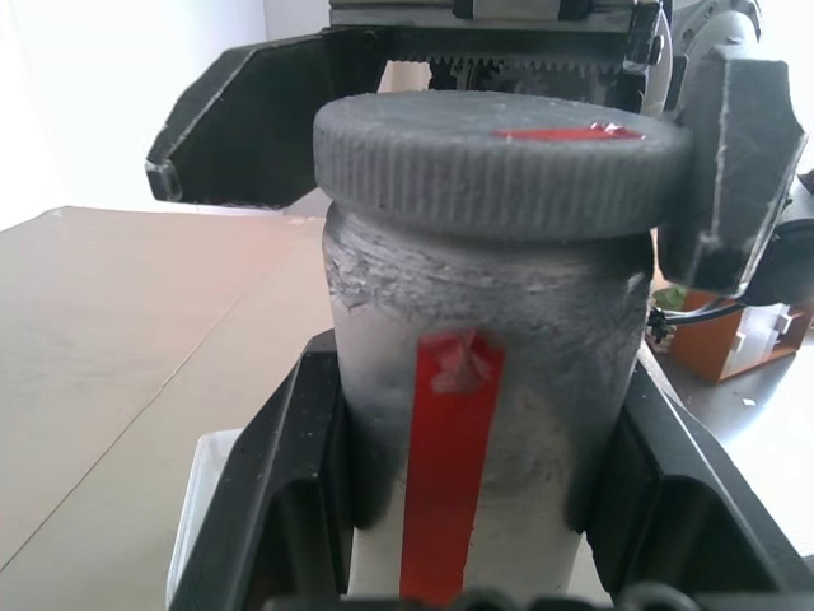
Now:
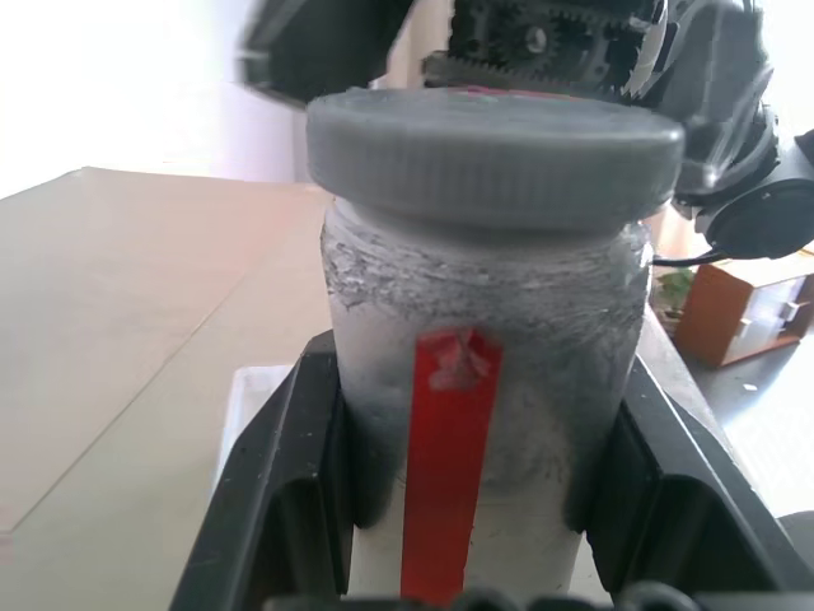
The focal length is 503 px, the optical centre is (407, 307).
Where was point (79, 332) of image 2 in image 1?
[43, 389]
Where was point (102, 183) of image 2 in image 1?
[80, 223]
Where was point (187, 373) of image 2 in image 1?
[155, 432]
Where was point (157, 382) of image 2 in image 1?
[122, 443]
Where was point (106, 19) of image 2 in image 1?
[84, 58]
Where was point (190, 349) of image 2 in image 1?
[160, 404]
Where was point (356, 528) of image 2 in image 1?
on the gripper
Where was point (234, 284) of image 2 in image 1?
[210, 329]
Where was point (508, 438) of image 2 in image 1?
on the gripper
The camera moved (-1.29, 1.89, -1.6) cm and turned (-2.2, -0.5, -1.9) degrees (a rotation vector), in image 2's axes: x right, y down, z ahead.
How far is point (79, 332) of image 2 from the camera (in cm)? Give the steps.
Match in image 1: (43, 389)
Lens distortion: small
Without the rotation = (43, 389) rotated by (2.2, 0.5, 1.9) degrees = (49, 357)
Parallax in x = 49 - 79 = -30 px
Pixels from centre = 49 - 407 = -358 px
Depth = (focal length · move right - pixels from centre · move ahead) / parallax = (503 · (-1.29) - (-358) · (-1.6)) / (-30) = (-648.87 - 572.8) / (-30) = -1221.67 / (-30) = 40.7 cm
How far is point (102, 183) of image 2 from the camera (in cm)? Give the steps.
Match in image 1: (80, 223)
Lens distortion: small
Without the rotation = (80, 223) rotated by (2.2, 0.5, 1.9) degrees = (87, 193)
Parallax in x = 87 - 102 = -15 px
Pixels from centre = 87 - 407 = -320 px
Depth = (focal length · move right - pixels from centre · move ahead) / parallax = (503 · (-1.29) - (-320) · (-1.6)) / (-15) = (-648.87 - 512) / (-15) = -1160.87 / (-15) = 77.4 cm
